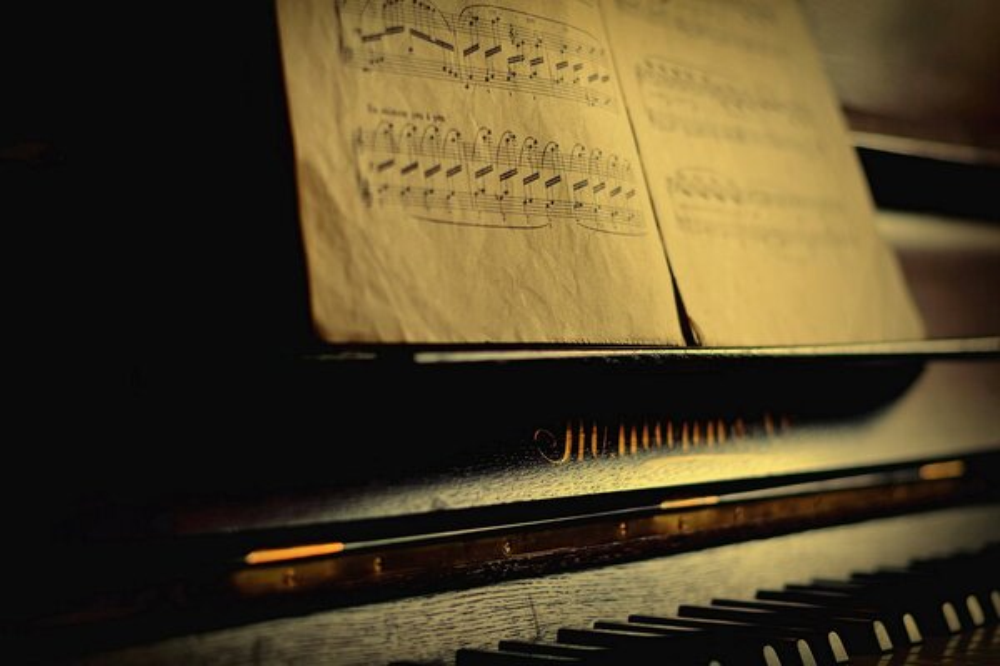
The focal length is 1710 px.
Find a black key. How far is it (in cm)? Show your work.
Pixel: (835, 620)
Edges: (712, 600), (890, 640)
Size in pixels = √((890 − 712)² + (640 − 600)²) = 182 px
Real size ≈ 8.4 cm
Depth = focal length × real size ÷ size in pixels = 1710 × 8.4 ÷ 182 = 78.9 cm
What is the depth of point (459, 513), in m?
0.784
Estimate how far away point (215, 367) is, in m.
0.722
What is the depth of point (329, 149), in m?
0.740
